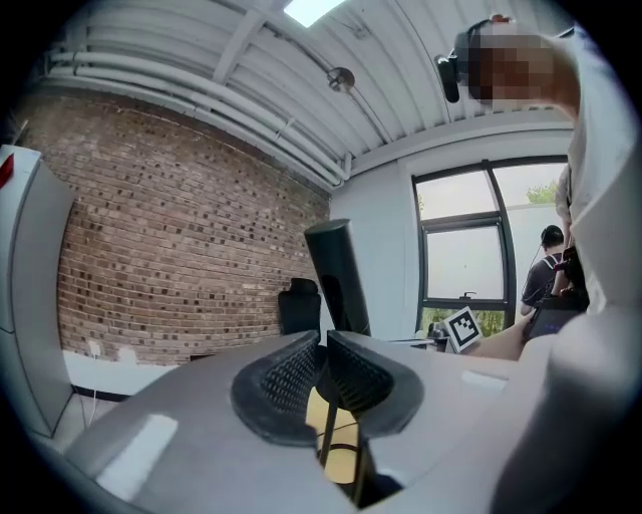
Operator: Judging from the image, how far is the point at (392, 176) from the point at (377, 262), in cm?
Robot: about 111.3 cm
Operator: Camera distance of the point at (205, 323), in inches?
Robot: about 40.1 in
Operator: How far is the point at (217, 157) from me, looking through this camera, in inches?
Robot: about 44.2 in
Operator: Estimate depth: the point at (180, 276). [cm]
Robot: about 92.0 cm
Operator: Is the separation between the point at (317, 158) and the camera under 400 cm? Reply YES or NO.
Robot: YES
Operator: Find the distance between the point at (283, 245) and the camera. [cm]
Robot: about 163.6 cm
